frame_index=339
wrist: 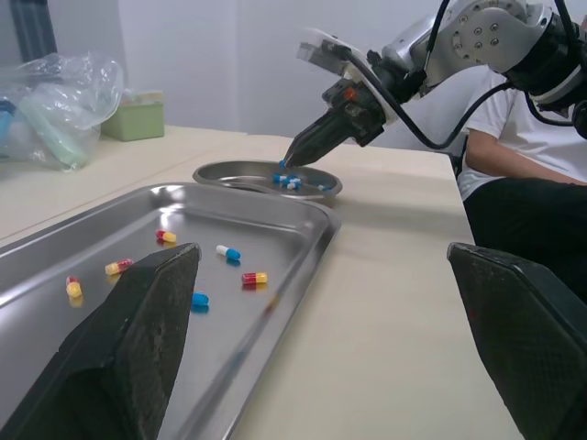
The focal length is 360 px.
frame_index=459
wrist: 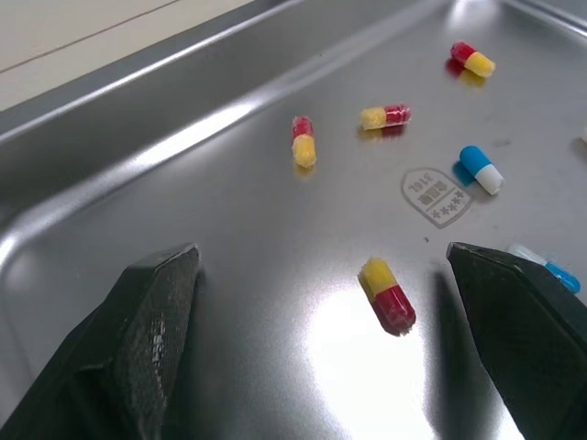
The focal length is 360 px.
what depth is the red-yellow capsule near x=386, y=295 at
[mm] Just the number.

98

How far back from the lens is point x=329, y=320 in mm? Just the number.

98

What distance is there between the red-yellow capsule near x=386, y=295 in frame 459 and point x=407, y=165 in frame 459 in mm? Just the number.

52

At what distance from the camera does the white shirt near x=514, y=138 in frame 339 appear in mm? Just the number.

969

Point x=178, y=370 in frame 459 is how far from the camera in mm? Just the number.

90

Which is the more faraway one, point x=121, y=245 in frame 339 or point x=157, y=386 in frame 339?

point x=121, y=245 in frame 339

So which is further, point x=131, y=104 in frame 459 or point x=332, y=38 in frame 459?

point x=332, y=38 in frame 459

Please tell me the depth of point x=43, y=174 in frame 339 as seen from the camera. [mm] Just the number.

466

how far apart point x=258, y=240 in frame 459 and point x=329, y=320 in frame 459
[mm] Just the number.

32

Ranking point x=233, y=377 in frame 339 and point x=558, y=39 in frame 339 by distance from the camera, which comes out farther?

point x=558, y=39 in frame 339

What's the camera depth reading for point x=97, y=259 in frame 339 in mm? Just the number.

283

